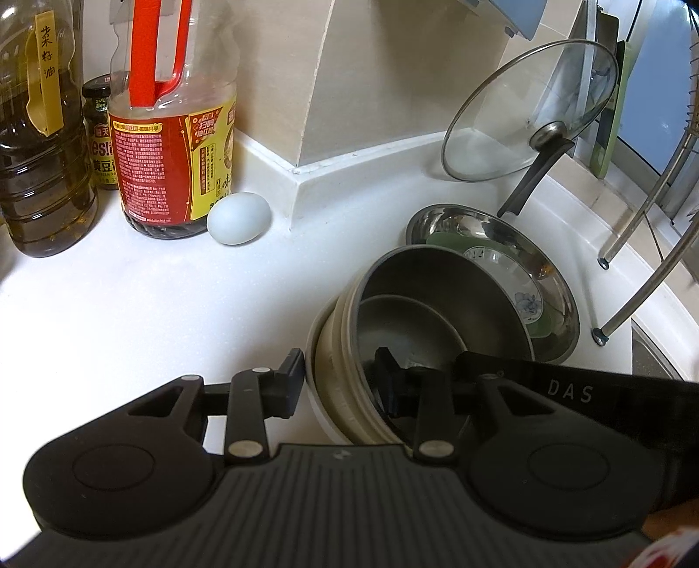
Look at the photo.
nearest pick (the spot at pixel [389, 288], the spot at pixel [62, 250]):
the spot at pixel [389, 288]
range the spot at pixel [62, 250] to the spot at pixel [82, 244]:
0.9 inches
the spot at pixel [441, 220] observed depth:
13.0 inches
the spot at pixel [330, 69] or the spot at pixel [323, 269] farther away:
the spot at pixel [323, 269]
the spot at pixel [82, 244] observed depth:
9.2 inches
